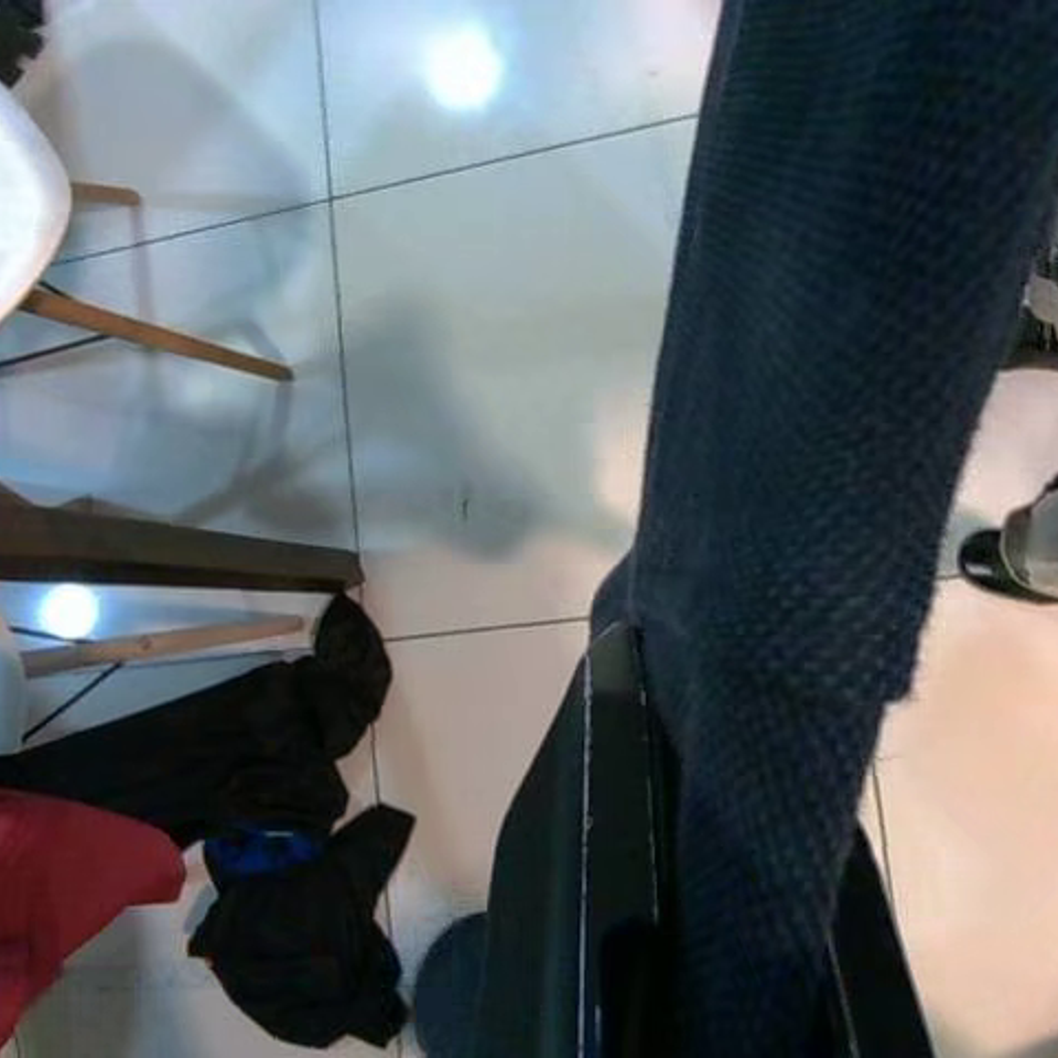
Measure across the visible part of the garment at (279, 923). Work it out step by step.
Actual size ≈ 18.8 cm
Opposite edges: (202, 920), (379, 928)
Size in pixels = sqrt((379 - 202)^2 + (928 - 920)^2) = 177 px
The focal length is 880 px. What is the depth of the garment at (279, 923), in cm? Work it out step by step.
Distance = focal length * actual size / size in pixels = 880 * 18.8 / 177 = 93.5 cm
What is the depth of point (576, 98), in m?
0.964
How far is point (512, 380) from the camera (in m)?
0.937
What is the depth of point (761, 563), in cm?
6.4
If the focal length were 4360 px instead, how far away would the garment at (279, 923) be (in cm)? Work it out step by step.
Distance = focal length * actual size / size in pixels = 4360 * 18.8 / 177 = 463.1 cm
